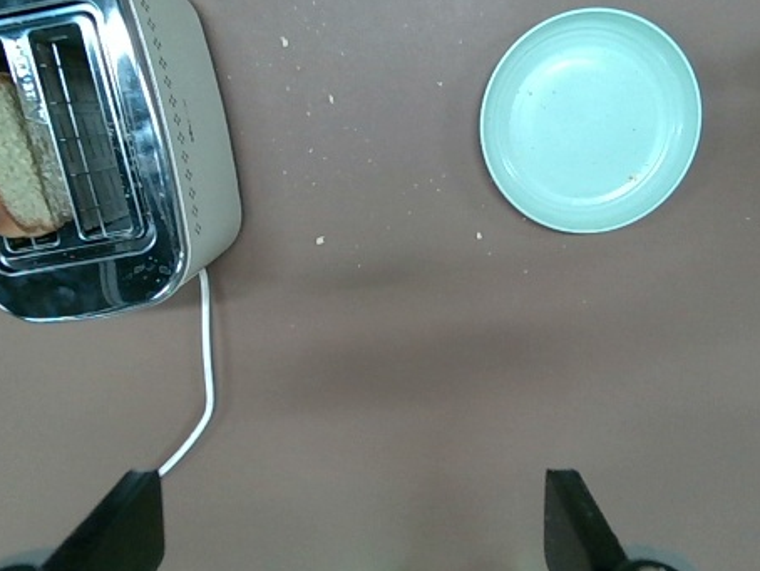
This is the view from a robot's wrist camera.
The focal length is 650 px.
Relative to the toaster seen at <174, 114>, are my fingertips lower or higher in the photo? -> lower
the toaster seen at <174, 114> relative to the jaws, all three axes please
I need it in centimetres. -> left: 14.5; up: 12.2; forward: 29.8
